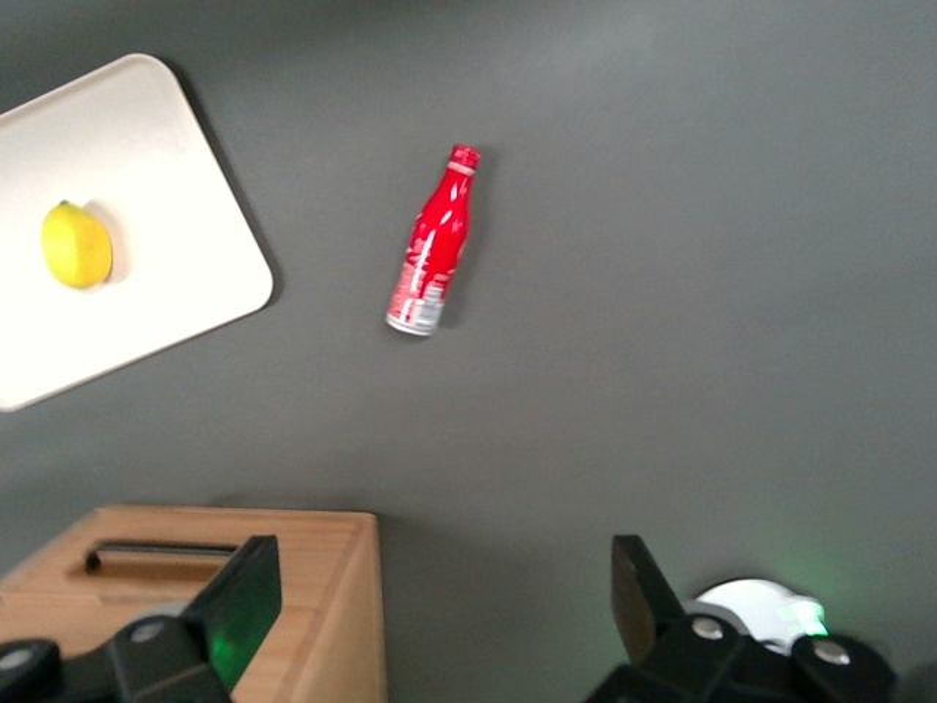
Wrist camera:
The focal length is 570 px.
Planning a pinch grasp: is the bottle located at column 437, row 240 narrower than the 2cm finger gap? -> No
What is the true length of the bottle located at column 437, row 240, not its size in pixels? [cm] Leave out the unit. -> 18.4
